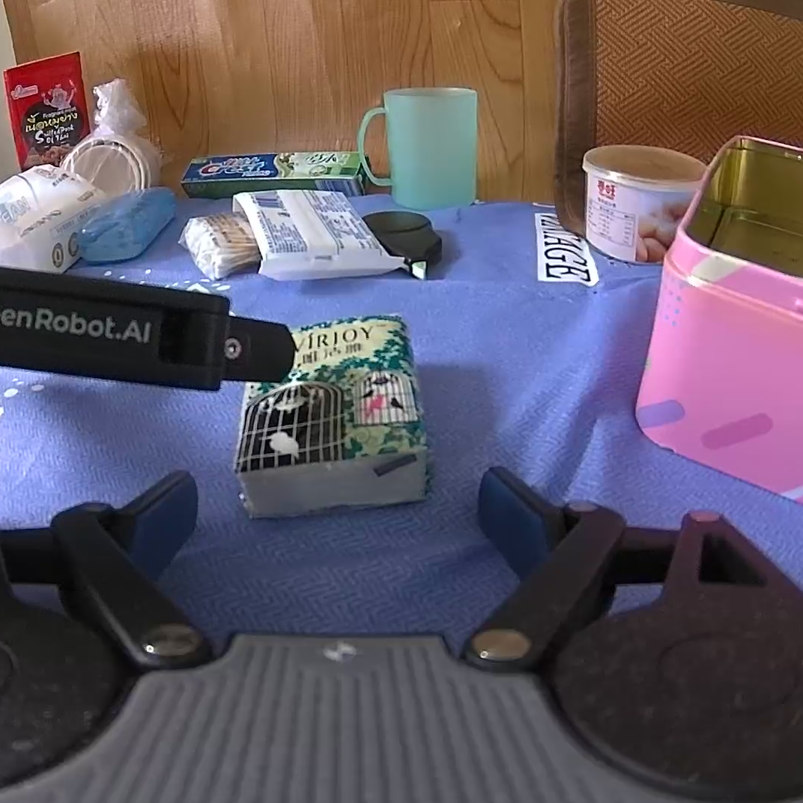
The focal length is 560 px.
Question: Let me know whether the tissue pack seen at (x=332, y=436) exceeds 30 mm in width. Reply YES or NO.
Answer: YES.

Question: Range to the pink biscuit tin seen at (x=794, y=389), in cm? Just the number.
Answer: 12.0

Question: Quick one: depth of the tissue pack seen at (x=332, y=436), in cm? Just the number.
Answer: 15.5

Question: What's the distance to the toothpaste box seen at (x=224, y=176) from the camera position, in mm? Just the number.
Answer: 550

